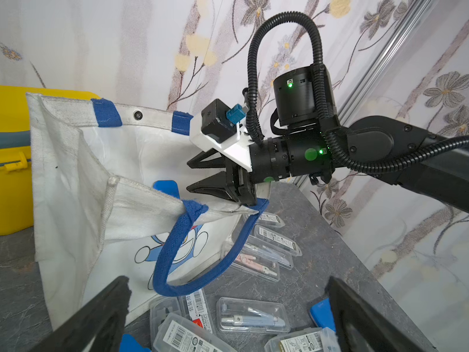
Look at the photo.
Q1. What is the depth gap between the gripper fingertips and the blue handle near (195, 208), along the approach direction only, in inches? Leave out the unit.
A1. 3.4

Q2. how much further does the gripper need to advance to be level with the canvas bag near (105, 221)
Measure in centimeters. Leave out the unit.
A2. 5.6

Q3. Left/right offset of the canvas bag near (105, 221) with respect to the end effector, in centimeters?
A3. 9.4 left

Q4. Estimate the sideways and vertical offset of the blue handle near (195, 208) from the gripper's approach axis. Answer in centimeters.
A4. 3.0 left, 2.0 down

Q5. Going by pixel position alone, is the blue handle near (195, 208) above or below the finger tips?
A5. above

